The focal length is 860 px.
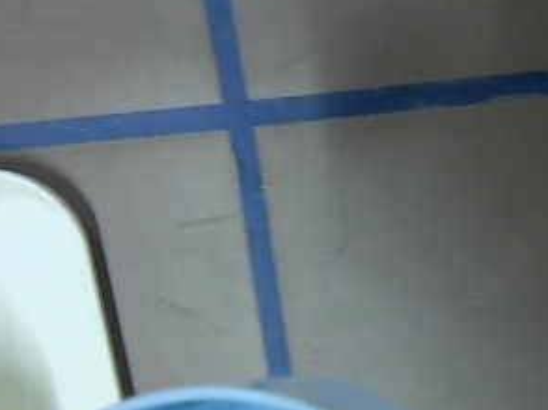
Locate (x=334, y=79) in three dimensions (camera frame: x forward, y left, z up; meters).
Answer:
(0.308, -0.022, 0.044)

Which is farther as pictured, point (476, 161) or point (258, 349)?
point (258, 349)

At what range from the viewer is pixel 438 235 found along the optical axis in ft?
1.034

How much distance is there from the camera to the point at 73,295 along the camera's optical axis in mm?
335

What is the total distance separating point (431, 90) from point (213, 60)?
0.255 ft

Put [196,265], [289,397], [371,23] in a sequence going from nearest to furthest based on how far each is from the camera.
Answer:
[289,397] < [371,23] < [196,265]

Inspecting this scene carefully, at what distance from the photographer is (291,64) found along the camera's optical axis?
1.016 feet

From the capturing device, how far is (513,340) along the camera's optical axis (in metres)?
0.320

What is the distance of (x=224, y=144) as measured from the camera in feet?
1.047

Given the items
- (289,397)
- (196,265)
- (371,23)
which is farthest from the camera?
(196,265)

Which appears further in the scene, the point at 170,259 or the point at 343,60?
the point at 170,259

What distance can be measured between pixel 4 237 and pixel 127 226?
45mm

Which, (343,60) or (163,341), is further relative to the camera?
(163,341)

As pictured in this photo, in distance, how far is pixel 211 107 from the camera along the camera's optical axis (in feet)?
1.040

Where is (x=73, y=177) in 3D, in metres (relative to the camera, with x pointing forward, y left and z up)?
(0.329, 0.073, 0.010)

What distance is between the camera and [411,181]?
1.025ft

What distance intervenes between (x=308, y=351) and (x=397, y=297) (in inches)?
1.60

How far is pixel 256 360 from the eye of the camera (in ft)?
1.099

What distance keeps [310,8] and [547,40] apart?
8.3cm

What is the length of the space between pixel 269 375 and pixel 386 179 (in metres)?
0.090

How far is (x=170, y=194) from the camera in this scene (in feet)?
1.068

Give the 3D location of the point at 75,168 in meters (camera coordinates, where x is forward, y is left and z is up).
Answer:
(0.329, 0.072, 0.013)
